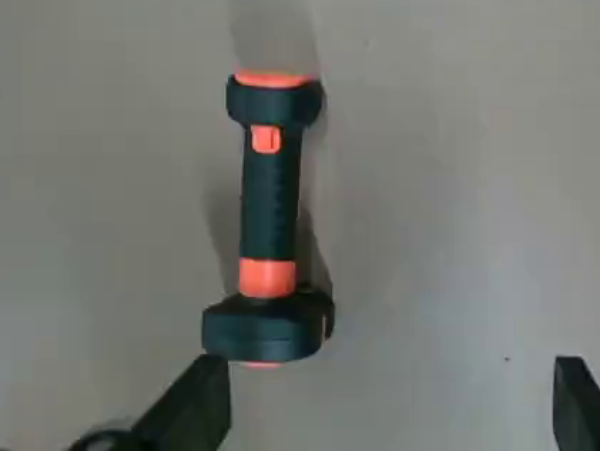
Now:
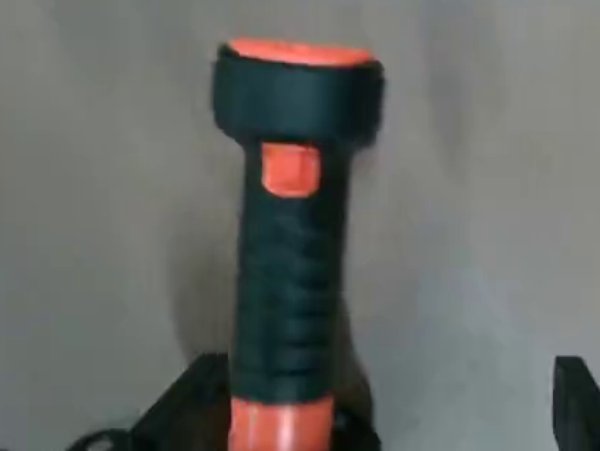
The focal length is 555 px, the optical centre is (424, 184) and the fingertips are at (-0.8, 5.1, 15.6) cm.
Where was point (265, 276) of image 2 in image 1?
[256, 194]
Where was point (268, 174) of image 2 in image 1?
[255, 141]
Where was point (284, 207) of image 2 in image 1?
[264, 158]
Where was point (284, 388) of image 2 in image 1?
[267, 253]
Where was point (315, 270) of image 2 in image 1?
[282, 190]
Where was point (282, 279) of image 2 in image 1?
[265, 195]
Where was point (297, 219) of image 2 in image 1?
[271, 164]
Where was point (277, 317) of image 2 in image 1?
[262, 215]
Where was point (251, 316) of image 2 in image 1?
[250, 214]
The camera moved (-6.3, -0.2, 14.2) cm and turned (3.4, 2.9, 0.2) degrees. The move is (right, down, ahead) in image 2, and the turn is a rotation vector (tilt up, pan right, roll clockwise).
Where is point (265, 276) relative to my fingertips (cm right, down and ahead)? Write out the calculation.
Same point in image 1: (256, 194)
Lens distortion: small
Corrected for the turn = (256, 194) rotated by (-3.4, -2.9, -0.2) degrees = (224, 228)
Parallax in y = 228 - 276 = -48 px
Pixels from centre = 228 - 184 = 44 px
Depth = (focal length × move down - pixels from centre × move ahead) / parallax = (555 × (-0.2) - 44 × 14.2) / (-48) = (-111 - 624.8) / (-48) = -735.8 / (-48) = 15.3 cm
Right of the camera = (x - centre x) × depth / focal length = (265 - 424) × 15.3 / 555 = -4.4 cm
Down from the camera = (y - centre y) × depth / focal length = (276 - 184) × 15.3 / 555 = 2.5 cm
Offset = (right, down, depth) - fingertips = (-4.4, 2.5, 15.3) - (-0.8, 5.1, 15.6) = (-3.6, -2.6, -0.3) cm
If I closed now, would that point be between the fingertips? no
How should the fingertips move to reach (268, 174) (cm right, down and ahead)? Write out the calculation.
Same point in image 1: (255, 141)
Lens distortion: small
Corrected for the turn = (255, 141) rotated by (-3.4, -2.9, -0.2) degrees = (224, 174)
Parallax in x = 224 - 268 = -44 px
Pixels from centre = 224 - 424 = -200 px
Depth = (focal length × move right - pixels from centre × move ahead) / parallax = (555 × (-6.3) - (-200) × 14.2) / (-44) = (-3496.5 - (-2840)) / (-44) = -656.5 / (-44) = 14.9 cm
Right of the camera = (x - centre x) × depth / focal length = (268 - 424) × 14.9 / 555 = -4.2 cm
Down from the camera = (y - centre y) × depth / focal length = (174 - 184) × 14.9 / 555 = -0.3 cm
Offset = (right, down, depth) - fingertips = (-4.2, -0.3, 14.9) - (-0.8, 5.1, 15.6) = (-3.4, -5.4, -0.7) cm
If I closed now, would that point be between the fingertips? no
